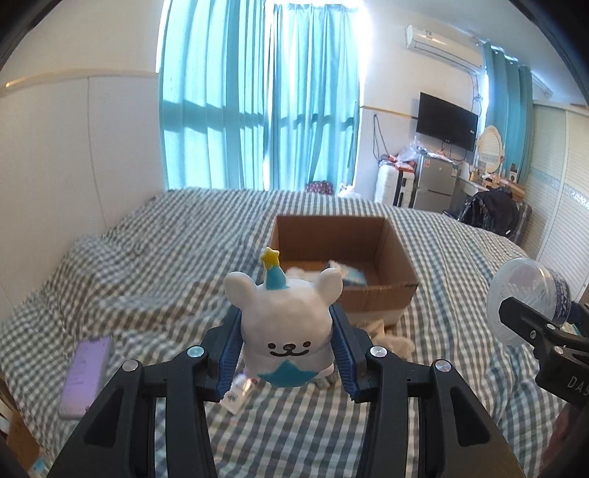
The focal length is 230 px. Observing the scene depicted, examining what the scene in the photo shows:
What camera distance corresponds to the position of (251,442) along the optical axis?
18.6 centimetres

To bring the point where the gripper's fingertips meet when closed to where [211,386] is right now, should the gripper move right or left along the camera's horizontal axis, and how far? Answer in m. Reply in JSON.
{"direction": "left", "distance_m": 0.024}

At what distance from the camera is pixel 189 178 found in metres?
1.076

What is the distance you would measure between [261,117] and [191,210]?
1708 mm

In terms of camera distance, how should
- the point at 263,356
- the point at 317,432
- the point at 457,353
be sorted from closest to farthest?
the point at 263,356 < the point at 317,432 < the point at 457,353

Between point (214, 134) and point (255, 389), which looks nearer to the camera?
point (255, 389)

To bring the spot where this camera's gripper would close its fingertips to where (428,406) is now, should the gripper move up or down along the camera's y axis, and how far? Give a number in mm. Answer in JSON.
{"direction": "down", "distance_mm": 17}

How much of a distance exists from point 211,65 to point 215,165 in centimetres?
63.6

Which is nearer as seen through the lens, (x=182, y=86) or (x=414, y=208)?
(x=182, y=86)

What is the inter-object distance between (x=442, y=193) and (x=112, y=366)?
2.294m

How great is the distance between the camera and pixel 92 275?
0.330 m

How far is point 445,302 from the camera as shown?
0.344m

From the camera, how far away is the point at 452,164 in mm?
1500

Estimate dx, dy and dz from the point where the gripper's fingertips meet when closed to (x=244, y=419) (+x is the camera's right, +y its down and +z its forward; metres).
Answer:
(-0.050, 0.166, 0.084)

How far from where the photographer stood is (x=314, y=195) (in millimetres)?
707

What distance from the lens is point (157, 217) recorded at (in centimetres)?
59.0

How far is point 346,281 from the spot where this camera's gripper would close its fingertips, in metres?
0.271

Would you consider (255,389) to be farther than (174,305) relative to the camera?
No

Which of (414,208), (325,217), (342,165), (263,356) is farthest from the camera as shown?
(342,165)

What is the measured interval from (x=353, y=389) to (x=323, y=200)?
25.68 inches

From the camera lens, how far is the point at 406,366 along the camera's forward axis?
6.7 cm

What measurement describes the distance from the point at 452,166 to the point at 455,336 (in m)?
1.943

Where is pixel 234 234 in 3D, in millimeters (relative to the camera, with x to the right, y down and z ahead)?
(-126, -44, 545)

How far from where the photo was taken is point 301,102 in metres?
1.933

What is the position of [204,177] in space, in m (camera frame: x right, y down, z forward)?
(-0.457, -0.425, 1.169)

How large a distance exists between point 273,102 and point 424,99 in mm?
1504

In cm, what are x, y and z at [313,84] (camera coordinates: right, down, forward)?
(27.5, -169.4, 181.8)
